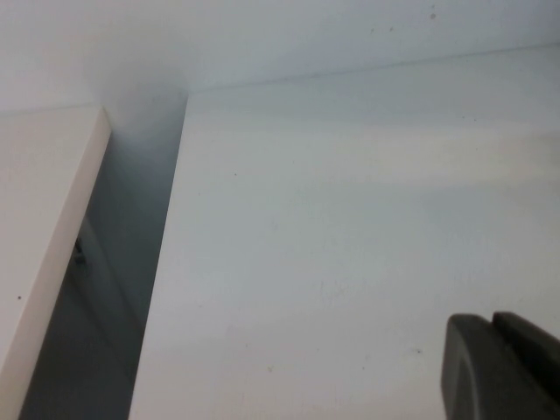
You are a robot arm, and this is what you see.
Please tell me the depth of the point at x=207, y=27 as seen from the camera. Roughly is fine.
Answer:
Roughly 21 in from the viewpoint.
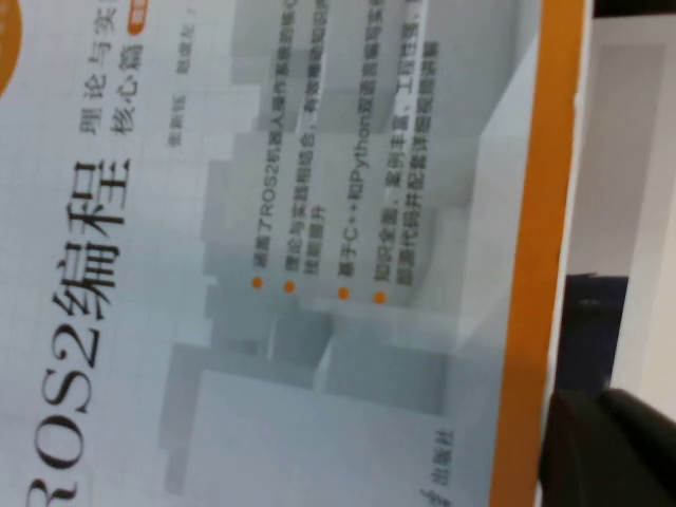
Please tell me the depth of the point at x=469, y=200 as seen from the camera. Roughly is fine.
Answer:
Roughly 5 in from the viewpoint.
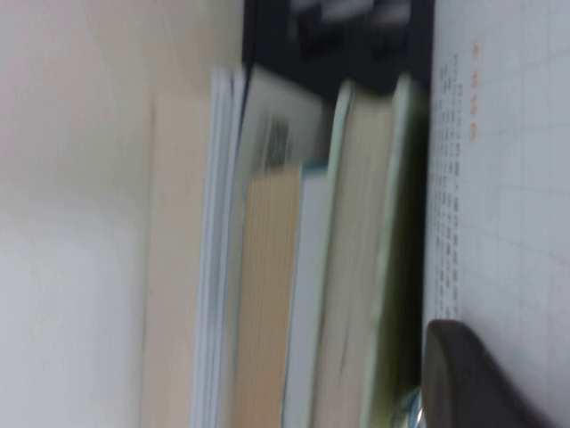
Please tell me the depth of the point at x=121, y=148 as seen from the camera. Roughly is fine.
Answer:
Roughly 9 in from the viewpoint.
